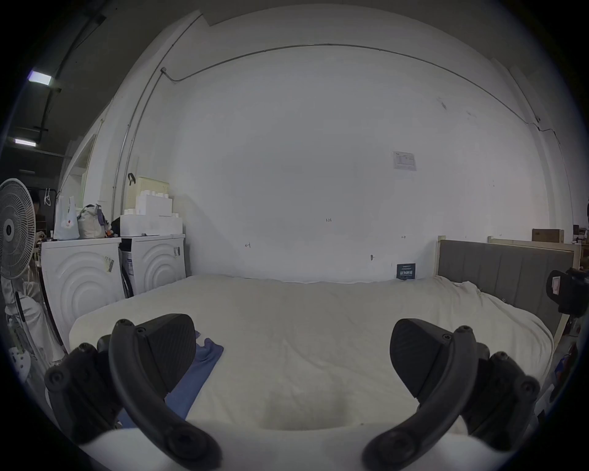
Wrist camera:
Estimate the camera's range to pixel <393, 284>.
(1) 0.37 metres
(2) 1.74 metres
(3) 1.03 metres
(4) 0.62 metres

(3) 1.03 metres

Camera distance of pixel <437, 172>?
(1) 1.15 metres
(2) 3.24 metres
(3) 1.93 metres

(1) 1.15 metres

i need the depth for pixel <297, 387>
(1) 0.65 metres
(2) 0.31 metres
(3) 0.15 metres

(2) 0.31 metres

